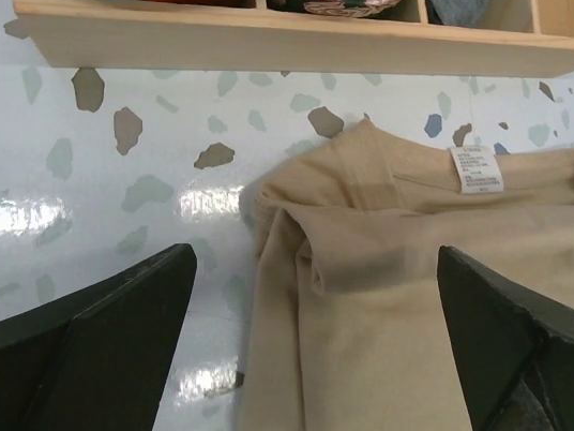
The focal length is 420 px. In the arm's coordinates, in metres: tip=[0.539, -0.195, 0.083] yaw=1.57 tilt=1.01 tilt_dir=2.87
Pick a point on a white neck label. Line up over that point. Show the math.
White neck label: pixel (476, 168)
Where the gripper would land: (276, 249)
Error right in the picture ≈ 0.127 m
Error up in the picture ≈ 0.047 m
Picture right, in the arm's axes = (cos(yaw), sin(yaw)) = (cos(1.57), sin(1.57)) = (0.001, 1.000)
Picture up, in the arm's axes = (-sin(yaw), cos(yaw)) = (-1.000, 0.001)
Move = error right × picture right + error up × picture up = 0.127 × (0.001, 1.000) + 0.047 × (-1.000, 0.001) = (-0.047, 0.127) m
Goal = tip + move = (0.539, -0.195) + (-0.047, 0.127) = (0.492, -0.068) m
Distance to move = √((-0.047)² + 0.127²) = 0.135 m
Already lined up (within 0.02 m)? 0.135 ≥ 0.02, so no
